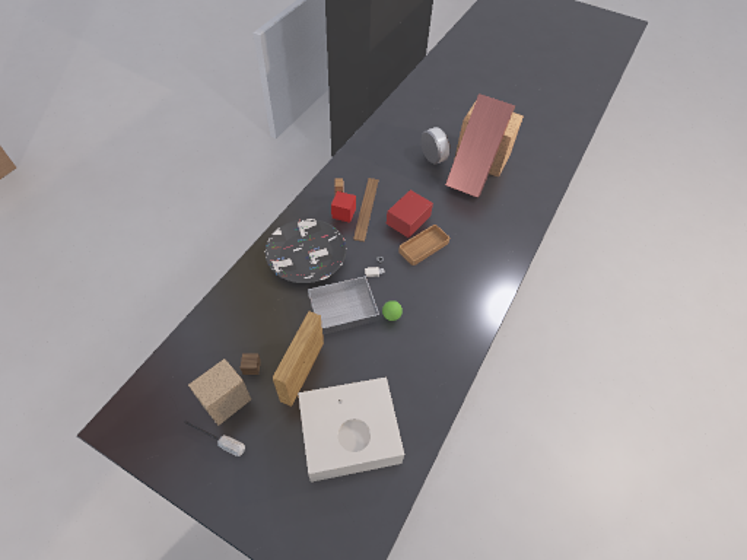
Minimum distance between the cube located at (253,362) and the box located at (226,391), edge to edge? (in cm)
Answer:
1.7
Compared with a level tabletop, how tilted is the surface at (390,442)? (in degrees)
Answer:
0
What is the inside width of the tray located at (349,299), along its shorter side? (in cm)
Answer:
9.2
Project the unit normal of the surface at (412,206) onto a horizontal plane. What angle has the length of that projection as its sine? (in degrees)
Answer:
0
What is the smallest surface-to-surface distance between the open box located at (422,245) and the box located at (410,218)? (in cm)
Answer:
1.4
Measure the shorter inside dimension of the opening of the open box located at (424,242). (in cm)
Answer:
4.8
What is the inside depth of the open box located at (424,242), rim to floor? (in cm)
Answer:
1.5
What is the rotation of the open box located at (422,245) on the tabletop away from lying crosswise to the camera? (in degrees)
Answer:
38
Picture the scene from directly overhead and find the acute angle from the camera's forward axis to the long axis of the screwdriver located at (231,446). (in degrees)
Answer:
68
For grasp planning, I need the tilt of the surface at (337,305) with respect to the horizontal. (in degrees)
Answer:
0
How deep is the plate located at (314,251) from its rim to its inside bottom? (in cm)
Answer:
1.4
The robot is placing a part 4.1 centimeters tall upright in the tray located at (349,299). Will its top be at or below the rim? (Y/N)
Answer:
N
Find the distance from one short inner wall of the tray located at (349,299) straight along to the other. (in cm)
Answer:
11.9
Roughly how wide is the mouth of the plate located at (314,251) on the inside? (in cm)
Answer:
16.9
